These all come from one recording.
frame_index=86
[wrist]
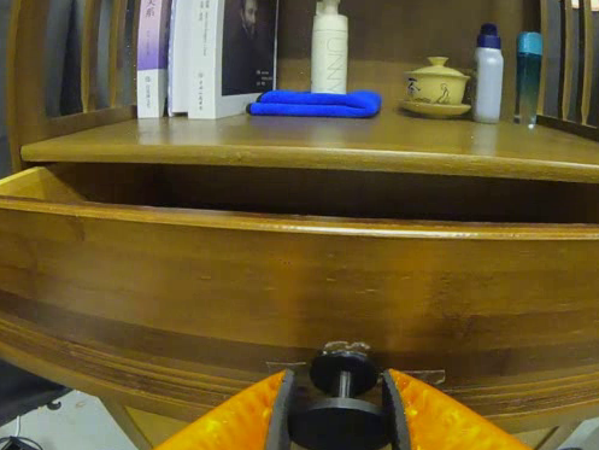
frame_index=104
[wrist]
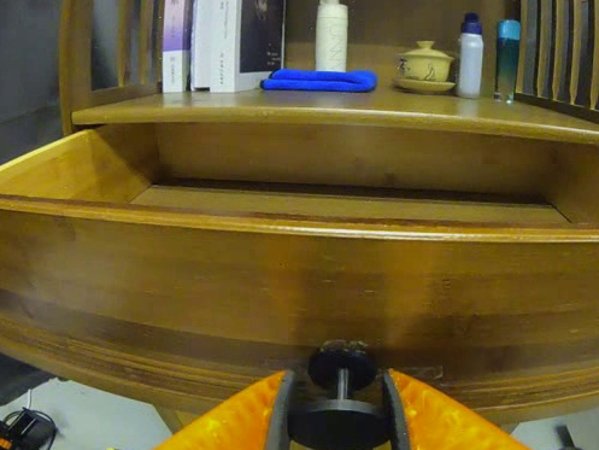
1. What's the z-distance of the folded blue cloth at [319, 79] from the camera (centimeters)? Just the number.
46.9
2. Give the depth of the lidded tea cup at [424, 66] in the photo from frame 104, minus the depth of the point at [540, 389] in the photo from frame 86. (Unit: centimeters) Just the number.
33.2
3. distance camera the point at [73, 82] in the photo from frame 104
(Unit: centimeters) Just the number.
30.6
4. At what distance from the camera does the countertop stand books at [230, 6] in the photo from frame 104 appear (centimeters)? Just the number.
39.8
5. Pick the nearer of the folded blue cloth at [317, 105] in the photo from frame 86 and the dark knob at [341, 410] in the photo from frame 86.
dark knob
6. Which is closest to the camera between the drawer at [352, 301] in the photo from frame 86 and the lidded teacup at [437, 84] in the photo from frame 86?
drawer
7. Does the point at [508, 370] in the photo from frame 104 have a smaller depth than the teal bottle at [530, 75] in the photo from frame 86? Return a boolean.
true
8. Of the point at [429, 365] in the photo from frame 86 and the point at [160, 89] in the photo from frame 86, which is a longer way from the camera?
point at [160, 89] in the photo from frame 86
